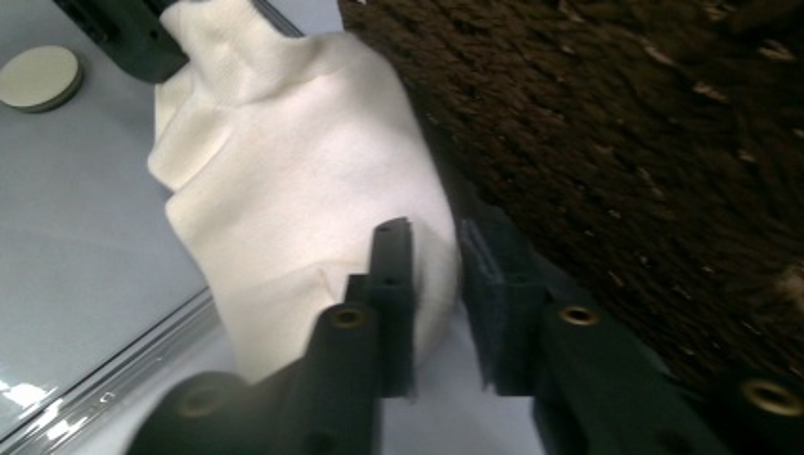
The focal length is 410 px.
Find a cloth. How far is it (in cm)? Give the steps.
Location: (291, 162)
Endpoints: (172, 225), (420, 136)
Size in the image = sqrt((420 - 172)**2 + (225 - 136)**2) = 263 px
Actual size ~ 7.3 cm
Distance = focal length * actual size / size in the image = 410 * 7.3 / 263 = 11.4 cm
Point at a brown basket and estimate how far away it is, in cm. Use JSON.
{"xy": [615, 107], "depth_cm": 8.2}
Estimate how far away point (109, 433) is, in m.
0.126
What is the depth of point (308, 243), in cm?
10.8
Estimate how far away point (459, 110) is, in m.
0.132
